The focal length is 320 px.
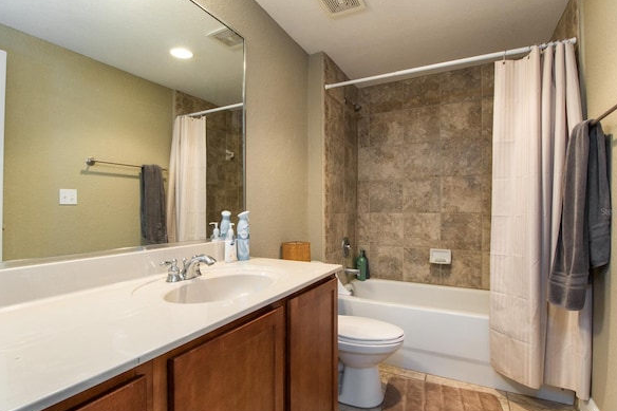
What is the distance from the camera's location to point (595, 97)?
5.36 feet

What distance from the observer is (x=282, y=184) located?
2.22m

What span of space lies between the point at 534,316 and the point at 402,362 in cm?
89

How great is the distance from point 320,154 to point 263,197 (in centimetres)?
72

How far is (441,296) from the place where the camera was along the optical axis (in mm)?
2801

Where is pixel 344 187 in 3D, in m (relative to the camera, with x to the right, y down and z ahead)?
(0.33, -0.16, 2.91)

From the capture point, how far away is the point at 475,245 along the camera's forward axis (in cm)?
278

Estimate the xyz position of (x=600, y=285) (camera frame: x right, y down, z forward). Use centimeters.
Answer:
(142, 39, 158)

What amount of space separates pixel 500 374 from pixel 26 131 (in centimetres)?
261

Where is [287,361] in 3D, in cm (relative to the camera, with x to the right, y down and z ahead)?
(-8, 56, 114)

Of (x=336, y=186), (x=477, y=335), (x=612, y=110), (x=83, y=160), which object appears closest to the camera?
(x=83, y=160)

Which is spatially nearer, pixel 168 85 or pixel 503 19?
pixel 168 85

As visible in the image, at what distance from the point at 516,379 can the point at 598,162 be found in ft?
4.09

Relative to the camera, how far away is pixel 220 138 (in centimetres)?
173

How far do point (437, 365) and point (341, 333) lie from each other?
2.73 ft

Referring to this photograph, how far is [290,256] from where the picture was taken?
2100mm

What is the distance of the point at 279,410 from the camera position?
109cm

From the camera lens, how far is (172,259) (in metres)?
1.38

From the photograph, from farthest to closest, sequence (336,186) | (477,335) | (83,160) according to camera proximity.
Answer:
(336,186), (477,335), (83,160)

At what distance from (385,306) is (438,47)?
1.99 meters

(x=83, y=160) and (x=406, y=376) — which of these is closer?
(x=83, y=160)

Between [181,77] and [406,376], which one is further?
[406,376]

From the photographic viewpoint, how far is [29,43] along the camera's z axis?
0.97 meters
